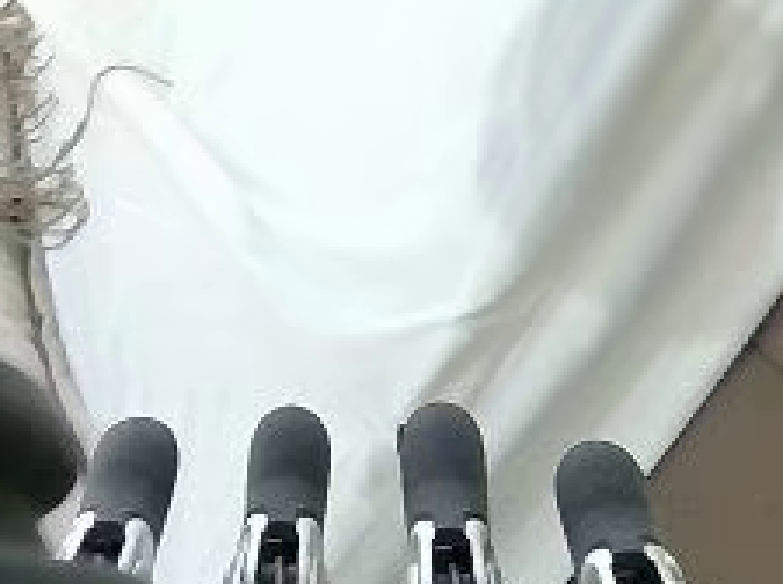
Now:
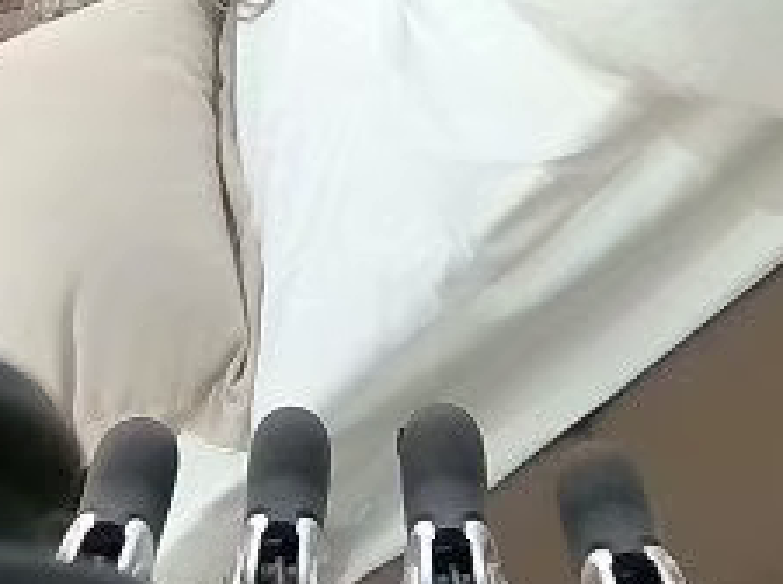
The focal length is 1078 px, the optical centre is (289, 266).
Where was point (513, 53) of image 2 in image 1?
[387, 207]
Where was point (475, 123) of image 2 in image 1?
[363, 291]
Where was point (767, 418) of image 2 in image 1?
[779, 558]
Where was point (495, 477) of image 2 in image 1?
out of view
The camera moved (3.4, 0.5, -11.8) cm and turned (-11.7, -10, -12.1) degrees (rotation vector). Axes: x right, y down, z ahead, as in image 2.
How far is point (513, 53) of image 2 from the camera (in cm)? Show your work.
Same point in image 1: (387, 207)
Lens distortion: small
Corrected for the turn = (387, 207) rotated by (11.7, 10, 12.1) degrees = (623, 20)
Shift in x = 623 - 513 = 110 px
Pixels from centre = 623 - 289 = 334 px
Depth = (focal length × move right - pixels from centre × move ahead) / shift = (1078 × 3.4 - 334 × (-11.8)) / 110 = (3665.2 - (-3941.2)) / 110 = 7606.4 / 110 = 69.1 cm
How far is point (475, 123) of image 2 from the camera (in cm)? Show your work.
Same point in image 1: (363, 291)
Lens distortion: small
Corrected for the turn = (363, 291) rotated by (11.7, 10, 12.1) degrees = (575, 104)
Shift in x = 575 - 475 = 100 px
Pixels from centre = 575 - 289 = 286 px
Depth = (focal length × move right - pixels from centre × move ahead) / shift = (1078 × 3.4 - 286 × (-11.8)) / 100 = (3665.2 - (-3374.8)) / 100 = 7040 / 100 = 70.4 cm
